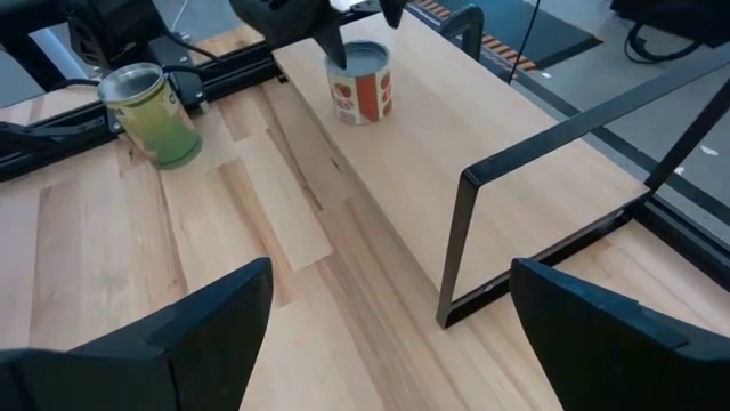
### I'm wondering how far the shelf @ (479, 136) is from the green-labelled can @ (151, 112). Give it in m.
Close to 0.335 meters.

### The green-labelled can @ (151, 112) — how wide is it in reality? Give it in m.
The green-labelled can @ (151, 112): about 0.063 meters.

